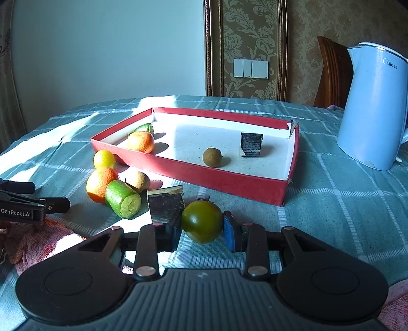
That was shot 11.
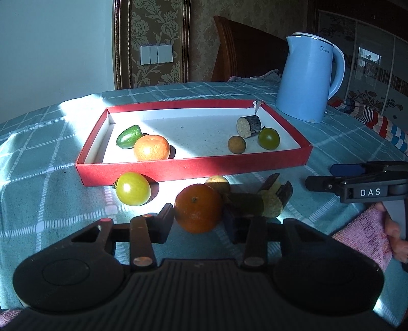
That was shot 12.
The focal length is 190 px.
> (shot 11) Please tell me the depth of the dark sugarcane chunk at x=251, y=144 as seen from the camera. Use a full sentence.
Relative to the camera, the dark sugarcane chunk at x=251, y=144 sits at a depth of 26.1 cm.
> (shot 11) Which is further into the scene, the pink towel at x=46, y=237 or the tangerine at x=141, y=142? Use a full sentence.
Seen from the camera, of the pink towel at x=46, y=237 and the tangerine at x=141, y=142 the further one is the tangerine.
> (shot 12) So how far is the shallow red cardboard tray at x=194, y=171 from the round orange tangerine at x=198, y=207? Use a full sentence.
The shallow red cardboard tray at x=194, y=171 and the round orange tangerine at x=198, y=207 are 8.6 cm apart.
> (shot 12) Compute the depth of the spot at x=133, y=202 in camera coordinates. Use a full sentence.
From the lens, the spot at x=133, y=202 is about 17.2 cm away.
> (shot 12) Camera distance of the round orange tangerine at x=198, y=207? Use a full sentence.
The z-distance from the camera to the round orange tangerine at x=198, y=207 is 13.1 cm.
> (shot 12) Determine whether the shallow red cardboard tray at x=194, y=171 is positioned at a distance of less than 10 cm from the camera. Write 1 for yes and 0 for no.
0
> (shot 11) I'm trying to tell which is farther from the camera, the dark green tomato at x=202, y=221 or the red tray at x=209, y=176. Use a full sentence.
Measured from the camera, the farther of the dark green tomato at x=202, y=221 and the red tray at x=209, y=176 is the red tray.
